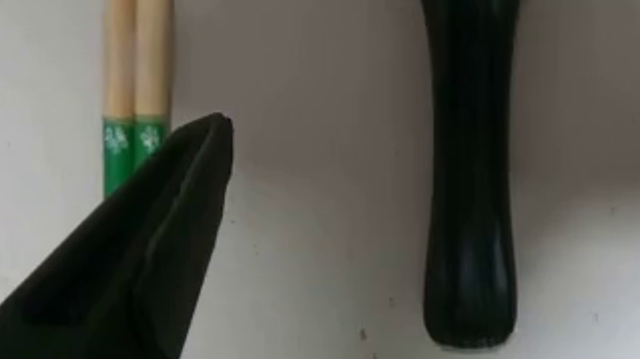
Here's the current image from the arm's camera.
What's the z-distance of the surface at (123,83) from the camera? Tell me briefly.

In this image, the depth of the surface at (123,83) is roughly 164 millimetres.

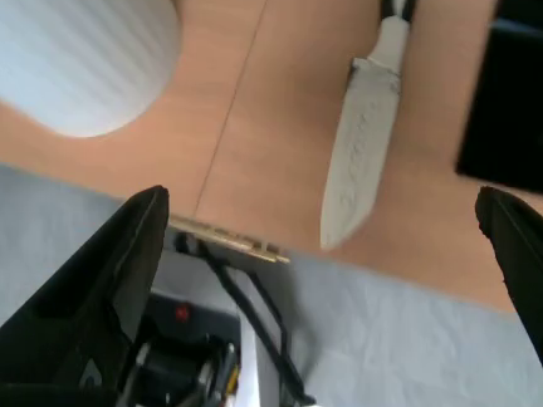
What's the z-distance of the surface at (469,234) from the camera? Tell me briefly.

In this image, the depth of the surface at (469,234) is roughly 327 millimetres.

